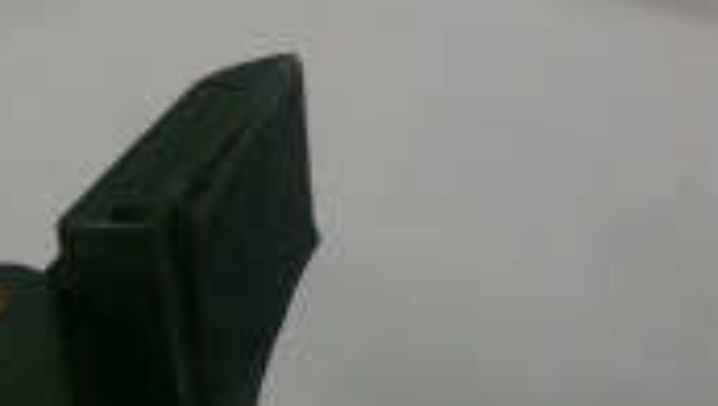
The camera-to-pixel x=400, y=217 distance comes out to 19.0 cm.
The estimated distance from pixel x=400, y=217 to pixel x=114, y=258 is 12.1 cm.
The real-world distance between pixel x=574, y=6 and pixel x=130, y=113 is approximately 11.3 cm.
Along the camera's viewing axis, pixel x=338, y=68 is 22.6 cm out.
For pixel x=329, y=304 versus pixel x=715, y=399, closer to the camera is pixel x=715, y=399.
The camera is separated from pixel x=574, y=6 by 22.7 cm.
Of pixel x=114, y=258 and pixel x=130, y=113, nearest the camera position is pixel x=114, y=258.
